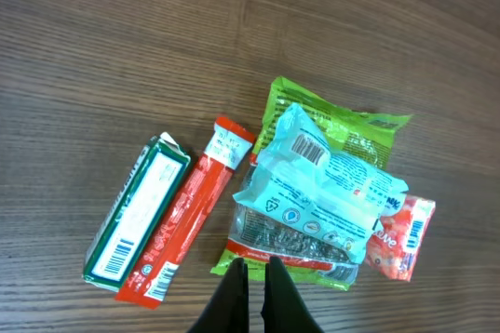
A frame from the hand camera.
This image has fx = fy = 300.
In which direction, leftward or rightward from the camera, would a sideways sweep of the packet at 395,243 bring it into contact with the barcode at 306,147?

leftward

After a 180-degree roll of the camera about its lens axis, is the packet at 395,243 pictured to the left or right of the barcode?

left

